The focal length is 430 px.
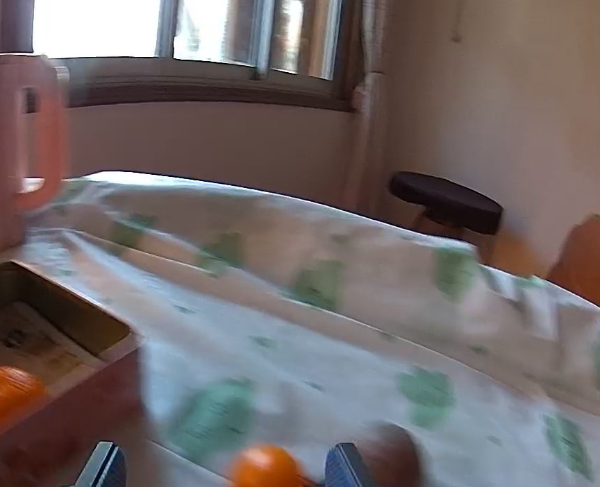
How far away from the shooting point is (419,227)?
2.059 metres

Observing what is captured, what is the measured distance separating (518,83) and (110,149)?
206.5cm

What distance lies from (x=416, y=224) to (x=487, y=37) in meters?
1.218

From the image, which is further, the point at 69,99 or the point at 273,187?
the point at 273,187

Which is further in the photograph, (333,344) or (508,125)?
(508,125)

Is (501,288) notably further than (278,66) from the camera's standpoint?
No

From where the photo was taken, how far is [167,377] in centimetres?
24.1

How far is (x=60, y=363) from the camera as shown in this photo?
0.750 feet

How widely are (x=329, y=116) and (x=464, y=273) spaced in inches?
75.66

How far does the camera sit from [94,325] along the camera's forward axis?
0.227 m

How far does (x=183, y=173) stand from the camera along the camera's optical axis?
1.520 m

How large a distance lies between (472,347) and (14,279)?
14.17 inches

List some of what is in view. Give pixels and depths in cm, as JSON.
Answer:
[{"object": "bench", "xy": [447, 198], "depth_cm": 189.9}, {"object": "small orange", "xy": [265, 485], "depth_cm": 15.7}, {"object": "dark round fruit", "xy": [390, 458], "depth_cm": 16.6}]

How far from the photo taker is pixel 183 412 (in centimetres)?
21.7

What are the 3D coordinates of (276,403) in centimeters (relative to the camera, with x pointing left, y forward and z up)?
(1.3, 23.6, -9.3)

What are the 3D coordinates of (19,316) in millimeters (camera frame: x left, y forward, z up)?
(201, 256, -45)

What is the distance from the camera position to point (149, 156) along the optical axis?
137.3cm

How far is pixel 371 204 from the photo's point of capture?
8.028 feet
